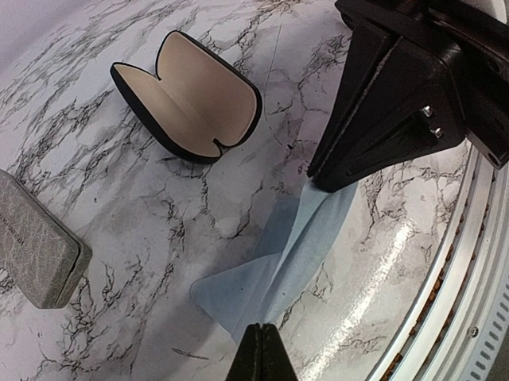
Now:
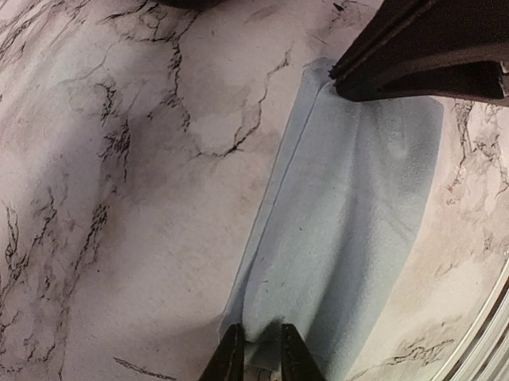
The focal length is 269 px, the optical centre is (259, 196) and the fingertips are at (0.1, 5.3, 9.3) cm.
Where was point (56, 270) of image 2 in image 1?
[140, 299]
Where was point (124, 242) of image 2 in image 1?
[183, 282]
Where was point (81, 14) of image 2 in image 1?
[145, 154]
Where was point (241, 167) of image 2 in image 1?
[241, 243]
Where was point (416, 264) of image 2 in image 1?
[343, 287]
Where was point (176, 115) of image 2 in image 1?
[207, 219]
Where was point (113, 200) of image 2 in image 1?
[177, 261]
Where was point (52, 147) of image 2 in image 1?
[138, 233]
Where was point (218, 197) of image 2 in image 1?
[230, 258]
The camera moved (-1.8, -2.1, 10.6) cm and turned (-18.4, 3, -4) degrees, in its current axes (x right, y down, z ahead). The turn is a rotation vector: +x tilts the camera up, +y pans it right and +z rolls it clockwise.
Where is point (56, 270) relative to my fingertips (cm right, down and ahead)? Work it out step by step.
In image 1: (140, 299)
Lens distortion: too large to triangulate
Depth by eye: about 9.2 cm
Right of the camera: about -8.9 cm
Down from the camera: about 3.3 cm
From the fingertips = (right, down, depth) - fingertips = (-8.9, 3.3, 9.2) - (0.1, 5.3, 9.3) = (-9.0, -2.0, -0.1) cm
Would the fingertips close on that exact spot? no
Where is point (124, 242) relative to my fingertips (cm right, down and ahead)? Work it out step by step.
In image 1: (183, 282)
Lens distortion: noticeable, but triangulation still works here
Corrected for the turn = (183, 282) rotated by (18.4, -3, 4) degrees = (169, 188)
Disparity in y = 188 - 242 = -54 px
Pixels from centre = 188 - 196 = -8 px
Depth = (focal length * move down - pixels from centre * move ahead) / disparity = (269 * (-2.1) - (-8) * 10.6) / (-54) = (-564.9 - (-84.8)) / (-54) = -480.1 / (-54) = 8.9 cm
Right of the camera: about -4.9 cm
Down from the camera: about 1.7 cm
From the fingertips = (right, down, depth) - fingertips = (-4.9, 1.7, 8.9) - (0.1, 5.3, 9.3) = (-5.0, -3.6, -0.4) cm
Would the fingertips close on that exact spot? no
